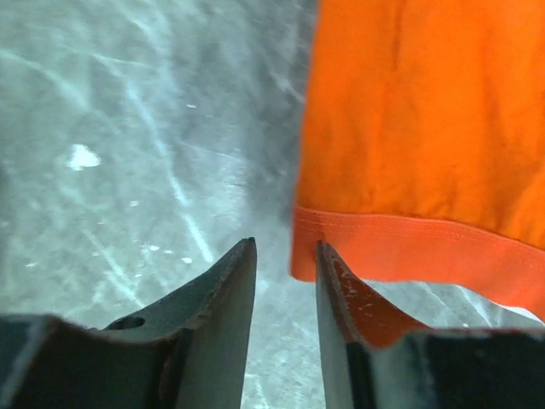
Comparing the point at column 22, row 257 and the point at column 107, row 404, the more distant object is the point at column 22, row 257.
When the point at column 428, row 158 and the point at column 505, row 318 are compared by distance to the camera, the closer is the point at column 428, row 158.
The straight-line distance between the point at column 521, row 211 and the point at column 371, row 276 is 7 cm.
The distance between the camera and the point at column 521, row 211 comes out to 16 cm.
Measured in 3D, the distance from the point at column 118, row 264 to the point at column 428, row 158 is 15 cm.
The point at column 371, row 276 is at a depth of 18 cm.
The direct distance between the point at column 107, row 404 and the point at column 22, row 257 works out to 18 cm.
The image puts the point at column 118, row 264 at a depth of 19 cm.
